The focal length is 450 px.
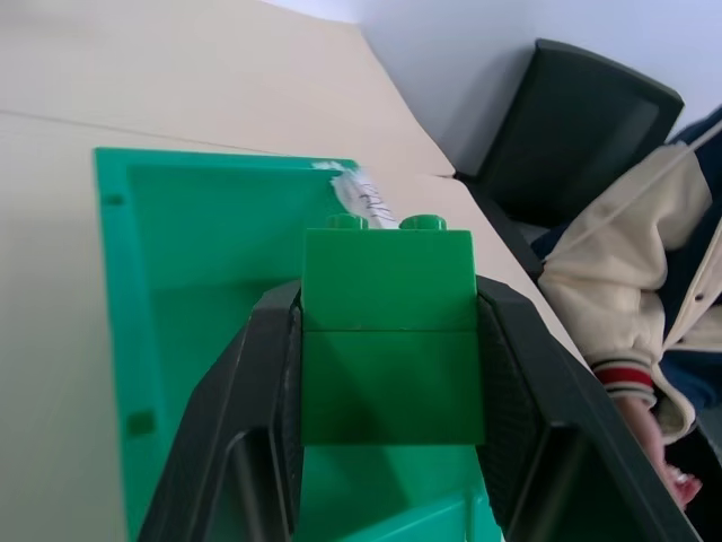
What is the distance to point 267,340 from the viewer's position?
0.227ft

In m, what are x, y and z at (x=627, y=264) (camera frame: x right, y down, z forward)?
(0.342, -0.004, 0.556)

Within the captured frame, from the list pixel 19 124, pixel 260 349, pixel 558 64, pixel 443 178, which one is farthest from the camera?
pixel 558 64

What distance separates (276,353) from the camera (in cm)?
6.6

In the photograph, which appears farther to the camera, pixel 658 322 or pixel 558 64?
pixel 558 64

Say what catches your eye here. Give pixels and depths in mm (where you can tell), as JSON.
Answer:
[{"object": "open teal bin", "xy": [191, 282]}, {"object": "green block", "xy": [390, 328], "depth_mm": 80}]

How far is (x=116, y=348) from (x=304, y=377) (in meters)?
0.07

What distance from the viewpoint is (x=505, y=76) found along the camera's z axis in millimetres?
848

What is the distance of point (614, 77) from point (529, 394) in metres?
0.95

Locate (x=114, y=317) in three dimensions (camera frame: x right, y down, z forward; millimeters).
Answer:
(-71, 15, 130)

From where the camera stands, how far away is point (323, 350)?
0.08 m

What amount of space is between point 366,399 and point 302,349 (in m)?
0.01

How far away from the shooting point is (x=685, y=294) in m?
0.54

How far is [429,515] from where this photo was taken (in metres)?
0.16

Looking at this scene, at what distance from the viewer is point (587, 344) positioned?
531 mm

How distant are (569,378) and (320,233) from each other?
48 millimetres

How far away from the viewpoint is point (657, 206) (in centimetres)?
55.6

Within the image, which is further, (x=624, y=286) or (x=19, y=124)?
(x=624, y=286)
